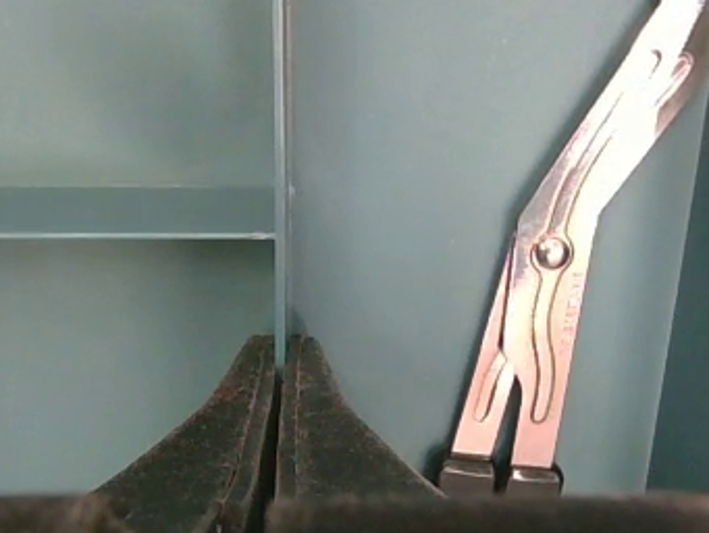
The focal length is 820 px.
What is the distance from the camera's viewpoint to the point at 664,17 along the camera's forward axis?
0.436ft

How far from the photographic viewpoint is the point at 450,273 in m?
0.148

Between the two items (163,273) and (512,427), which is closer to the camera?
(163,273)

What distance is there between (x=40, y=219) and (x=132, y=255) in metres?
0.024

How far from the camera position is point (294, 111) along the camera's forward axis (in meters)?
0.134

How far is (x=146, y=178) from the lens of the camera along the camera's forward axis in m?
0.132

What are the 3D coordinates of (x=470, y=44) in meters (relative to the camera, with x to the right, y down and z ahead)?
(0.019, -0.036, 0.134)

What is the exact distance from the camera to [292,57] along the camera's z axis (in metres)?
0.131

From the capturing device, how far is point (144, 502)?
7.5 centimetres

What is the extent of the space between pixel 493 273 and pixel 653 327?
34 millimetres

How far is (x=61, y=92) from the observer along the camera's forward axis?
12.7cm

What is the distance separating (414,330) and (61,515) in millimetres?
120

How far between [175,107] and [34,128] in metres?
0.023

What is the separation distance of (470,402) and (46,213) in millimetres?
85

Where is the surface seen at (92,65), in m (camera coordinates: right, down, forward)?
(-0.041, -0.032, 0.126)

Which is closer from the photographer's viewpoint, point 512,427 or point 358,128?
point 358,128

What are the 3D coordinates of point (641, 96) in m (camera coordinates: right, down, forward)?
(0.048, -0.028, 0.136)

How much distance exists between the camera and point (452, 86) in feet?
0.445

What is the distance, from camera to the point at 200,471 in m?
0.085

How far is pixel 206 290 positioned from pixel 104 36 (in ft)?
0.150

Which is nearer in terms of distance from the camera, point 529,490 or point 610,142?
point 610,142
